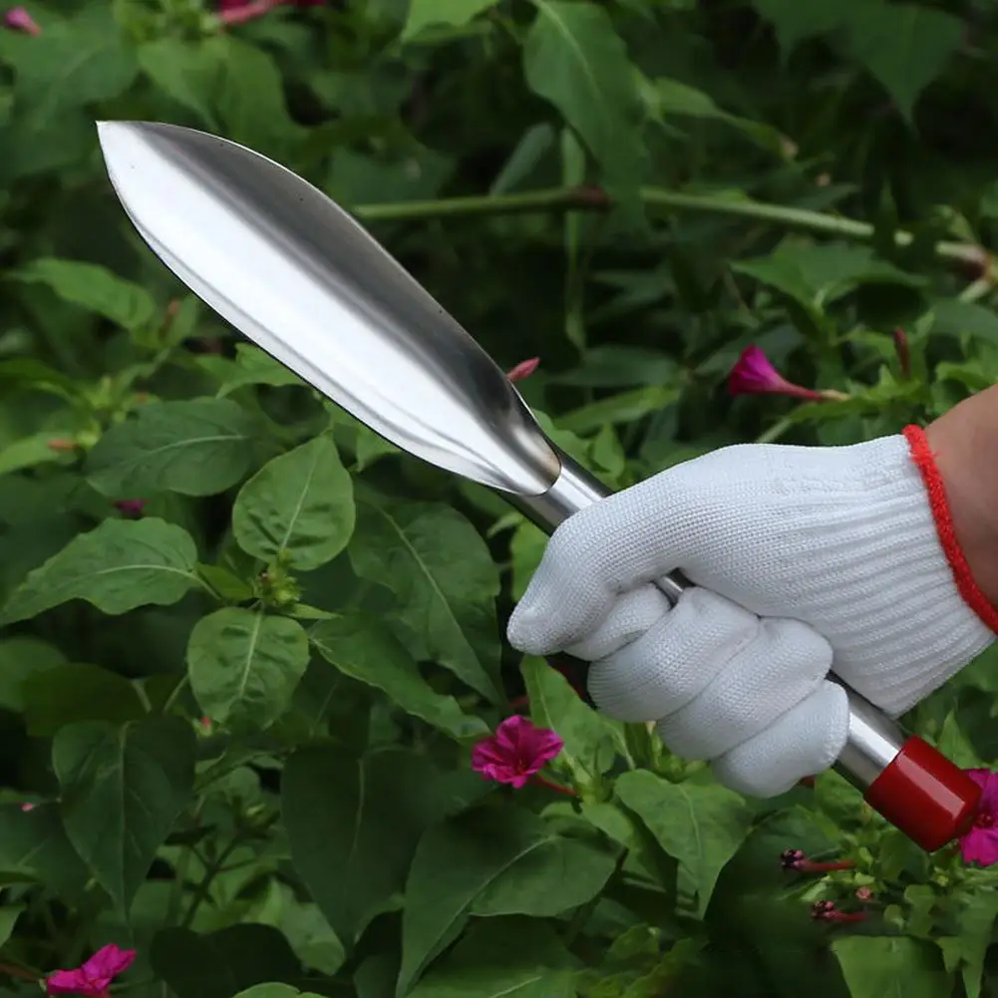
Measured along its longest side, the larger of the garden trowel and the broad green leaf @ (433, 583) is the garden trowel.
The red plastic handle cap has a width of 1.1 inches.
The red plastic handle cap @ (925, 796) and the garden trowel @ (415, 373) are 7.6 inches apart.
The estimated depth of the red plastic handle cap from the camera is 26.7 inches.
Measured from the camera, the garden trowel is 27.8 inches away.
